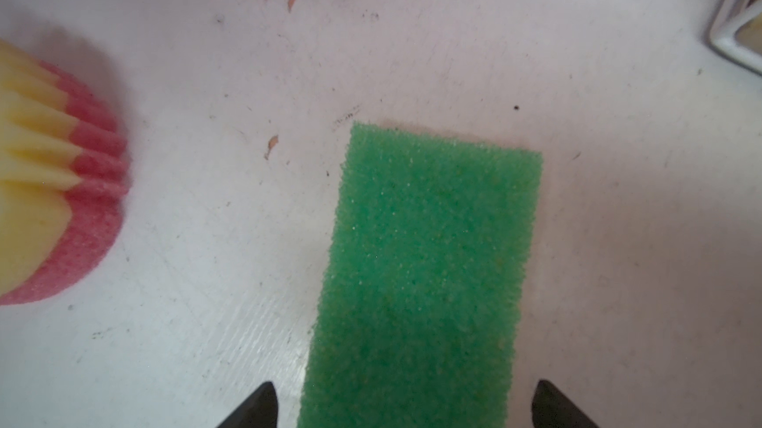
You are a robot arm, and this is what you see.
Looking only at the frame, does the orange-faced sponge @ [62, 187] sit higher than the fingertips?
Yes
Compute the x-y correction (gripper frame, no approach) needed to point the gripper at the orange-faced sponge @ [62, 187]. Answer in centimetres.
Left by 12.4 centimetres / up by 5.1 centimetres
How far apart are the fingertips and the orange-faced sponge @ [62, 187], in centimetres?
About 14.2 centimetres
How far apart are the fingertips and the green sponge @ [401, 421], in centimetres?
About 0.9 centimetres
